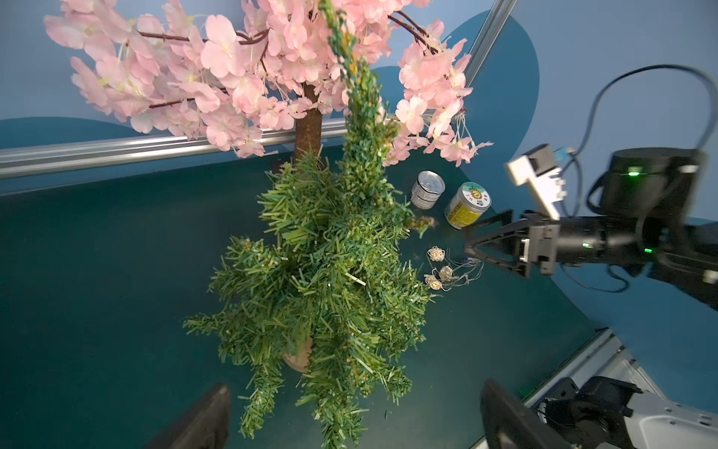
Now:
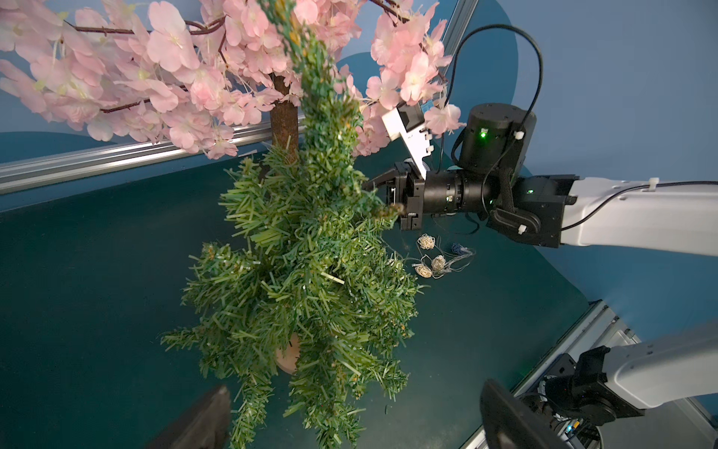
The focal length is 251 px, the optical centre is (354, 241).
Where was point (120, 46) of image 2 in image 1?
[174, 51]
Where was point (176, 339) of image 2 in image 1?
[197, 324]
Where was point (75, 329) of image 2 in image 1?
[97, 307]
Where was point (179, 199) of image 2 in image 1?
[202, 192]
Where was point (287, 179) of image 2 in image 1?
[316, 183]
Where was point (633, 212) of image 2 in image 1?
moved
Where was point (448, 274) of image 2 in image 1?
[457, 287]
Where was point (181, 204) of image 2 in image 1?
[203, 196]
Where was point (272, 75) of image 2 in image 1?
[303, 84]
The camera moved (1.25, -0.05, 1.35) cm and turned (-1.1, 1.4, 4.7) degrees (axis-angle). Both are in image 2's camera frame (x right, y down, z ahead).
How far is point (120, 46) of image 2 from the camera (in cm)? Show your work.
In image 1: (174, 51)
Lens distortion: small, but non-square pixels can throw off triangulation
Depth ≈ 21.1 cm
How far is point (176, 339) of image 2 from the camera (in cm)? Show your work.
In image 1: (197, 324)
Lens distortion: small
With the camera's turn undone = (197, 324) rotated by (1.1, -1.4, -4.7) degrees = (197, 333)
Parallax in x = 197 − 176 = 21 px
Pixels from centre = 197 − 354 = -157 px
Depth = (focal length × move right − pixels from centre × move ahead) / parallax = (251 × 1.25 − (-157) × 1.35) / 21 = (313.75 − (-211.95)) / 21 = 525.7 / 21 = 25.0 cm
